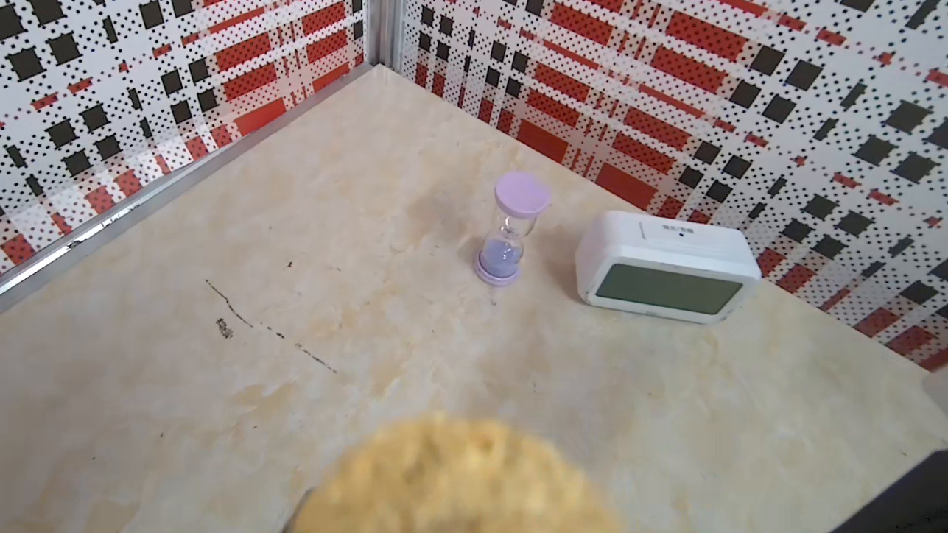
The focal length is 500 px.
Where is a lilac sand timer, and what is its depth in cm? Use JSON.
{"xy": [521, 197], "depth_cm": 40.2}
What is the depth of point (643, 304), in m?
0.45
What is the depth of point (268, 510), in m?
0.34
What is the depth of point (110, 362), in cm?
39.0
